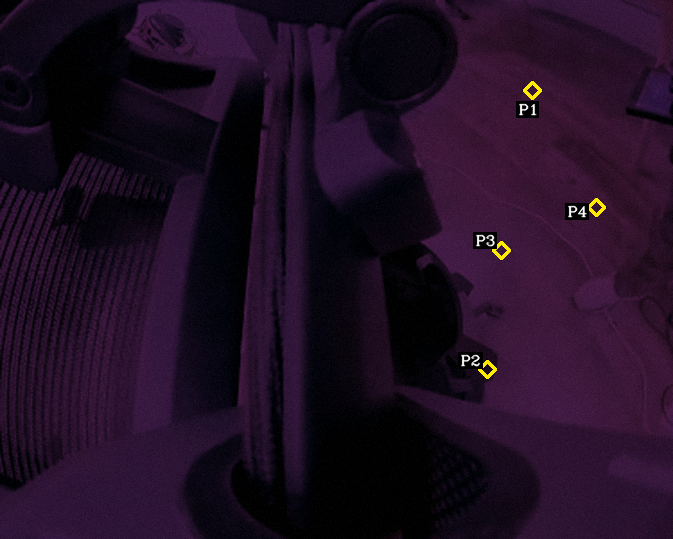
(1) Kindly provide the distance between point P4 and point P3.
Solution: about 41.5 cm
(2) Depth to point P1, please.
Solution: about 100.8 cm
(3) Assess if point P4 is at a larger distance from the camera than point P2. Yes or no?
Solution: yes
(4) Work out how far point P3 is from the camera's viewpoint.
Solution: about 93.3 cm
